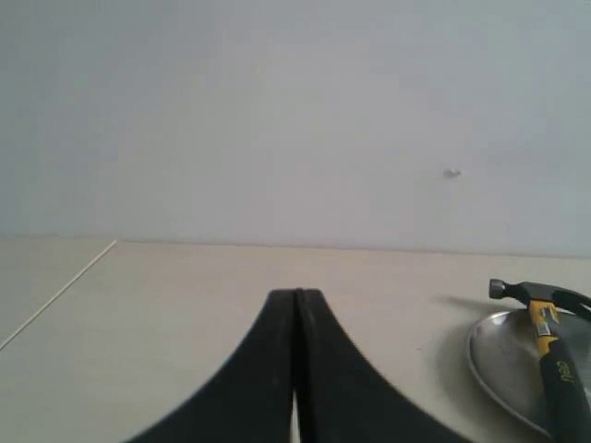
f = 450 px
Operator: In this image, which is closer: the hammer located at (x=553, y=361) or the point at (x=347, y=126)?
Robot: hammer located at (x=553, y=361)
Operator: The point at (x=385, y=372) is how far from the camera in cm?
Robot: 45.1
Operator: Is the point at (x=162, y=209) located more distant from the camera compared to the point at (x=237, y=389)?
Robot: Yes.
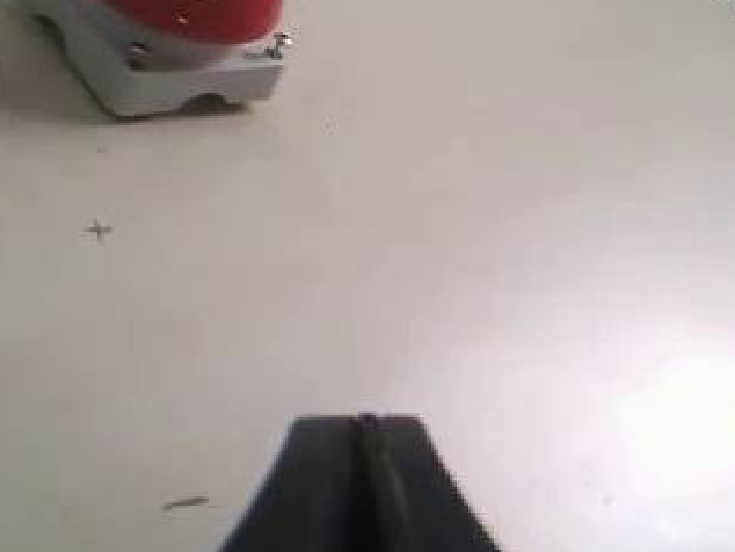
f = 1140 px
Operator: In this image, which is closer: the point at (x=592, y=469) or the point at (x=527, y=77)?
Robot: point at (x=592, y=469)
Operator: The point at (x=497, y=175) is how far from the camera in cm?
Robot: 54.7
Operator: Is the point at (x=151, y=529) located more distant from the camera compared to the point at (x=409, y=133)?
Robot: No.
